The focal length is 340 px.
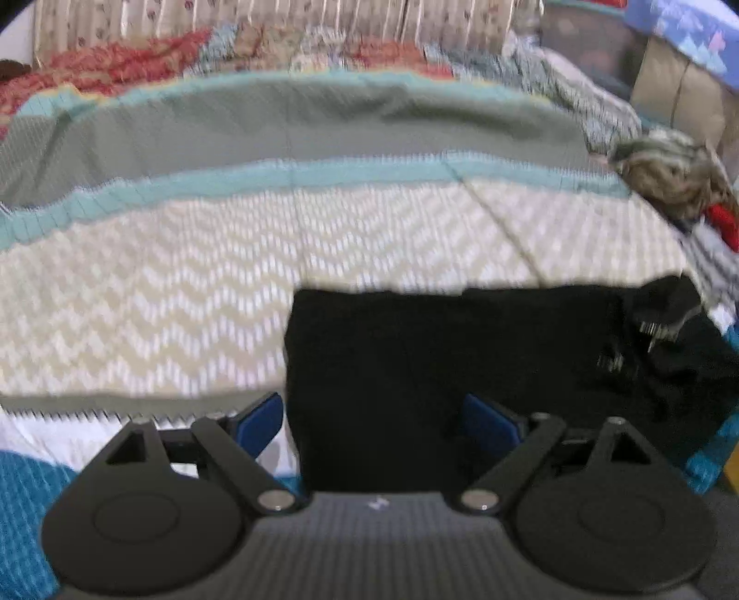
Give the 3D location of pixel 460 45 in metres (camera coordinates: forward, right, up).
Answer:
(1.057, 0.338, 1.111)

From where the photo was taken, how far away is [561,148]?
1.989 ft

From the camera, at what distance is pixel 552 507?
5.3 centimetres

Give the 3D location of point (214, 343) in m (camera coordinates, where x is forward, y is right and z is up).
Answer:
(0.219, -0.112, -0.018)

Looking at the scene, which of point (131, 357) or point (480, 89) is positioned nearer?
point (131, 357)

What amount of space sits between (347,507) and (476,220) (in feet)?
1.175

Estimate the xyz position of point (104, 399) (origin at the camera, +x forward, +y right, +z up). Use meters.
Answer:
(0.170, -0.179, -0.054)

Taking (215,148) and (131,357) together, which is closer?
(131,357)

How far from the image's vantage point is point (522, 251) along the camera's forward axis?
326 millimetres

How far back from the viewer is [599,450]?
7.0cm

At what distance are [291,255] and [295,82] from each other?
0.416 m

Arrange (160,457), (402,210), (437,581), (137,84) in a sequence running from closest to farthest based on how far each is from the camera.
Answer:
1. (437,581)
2. (160,457)
3. (402,210)
4. (137,84)

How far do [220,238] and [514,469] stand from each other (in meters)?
0.314

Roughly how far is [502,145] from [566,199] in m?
0.189

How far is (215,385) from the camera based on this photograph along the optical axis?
0.198 meters

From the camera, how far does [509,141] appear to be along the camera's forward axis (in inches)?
22.88

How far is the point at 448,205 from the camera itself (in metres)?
0.384

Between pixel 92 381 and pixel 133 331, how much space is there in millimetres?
52

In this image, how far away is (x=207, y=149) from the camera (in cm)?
43.7

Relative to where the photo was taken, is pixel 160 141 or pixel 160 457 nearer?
pixel 160 457

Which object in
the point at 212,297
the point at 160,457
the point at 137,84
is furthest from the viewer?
the point at 137,84

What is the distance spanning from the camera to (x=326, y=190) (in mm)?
389

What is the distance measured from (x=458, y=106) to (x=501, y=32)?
3.124ft
